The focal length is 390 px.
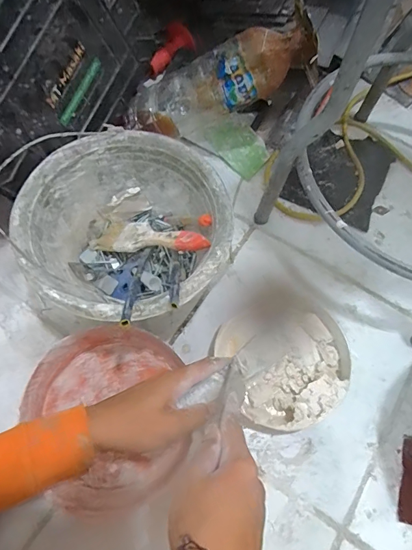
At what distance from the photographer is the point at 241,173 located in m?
0.675

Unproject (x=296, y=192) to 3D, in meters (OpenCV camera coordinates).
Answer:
(0.154, -0.140, 0.665)

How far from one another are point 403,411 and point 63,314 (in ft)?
1.601

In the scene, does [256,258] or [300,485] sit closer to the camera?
[300,485]

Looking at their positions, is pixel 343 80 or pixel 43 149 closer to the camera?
pixel 343 80

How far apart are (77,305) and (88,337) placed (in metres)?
0.115

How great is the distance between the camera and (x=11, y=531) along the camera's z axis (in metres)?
0.455

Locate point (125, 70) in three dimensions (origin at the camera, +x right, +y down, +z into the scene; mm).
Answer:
(-118, -299, 573)

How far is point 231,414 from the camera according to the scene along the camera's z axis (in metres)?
0.369

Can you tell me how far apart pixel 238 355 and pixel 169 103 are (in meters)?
0.403

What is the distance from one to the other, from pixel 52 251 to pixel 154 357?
0.194m

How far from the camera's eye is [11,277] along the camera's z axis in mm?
583

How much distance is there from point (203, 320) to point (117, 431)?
0.246 meters

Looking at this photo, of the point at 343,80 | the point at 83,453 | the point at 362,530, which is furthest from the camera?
the point at 362,530

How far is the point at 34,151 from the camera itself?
0.483 m

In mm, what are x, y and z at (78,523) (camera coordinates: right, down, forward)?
(-151, 296, 467)

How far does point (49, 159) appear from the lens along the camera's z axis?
1.587 feet

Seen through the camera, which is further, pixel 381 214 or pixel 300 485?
pixel 381 214

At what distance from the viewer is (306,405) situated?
1.589 feet

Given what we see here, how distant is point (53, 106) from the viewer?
49.4 cm

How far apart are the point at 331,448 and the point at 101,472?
0.291 m

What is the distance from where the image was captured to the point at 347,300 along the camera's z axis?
0.585 metres

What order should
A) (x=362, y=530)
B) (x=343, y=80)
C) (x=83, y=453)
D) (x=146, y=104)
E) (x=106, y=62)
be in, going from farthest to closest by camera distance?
(x=146, y=104)
(x=106, y=62)
(x=362, y=530)
(x=343, y=80)
(x=83, y=453)
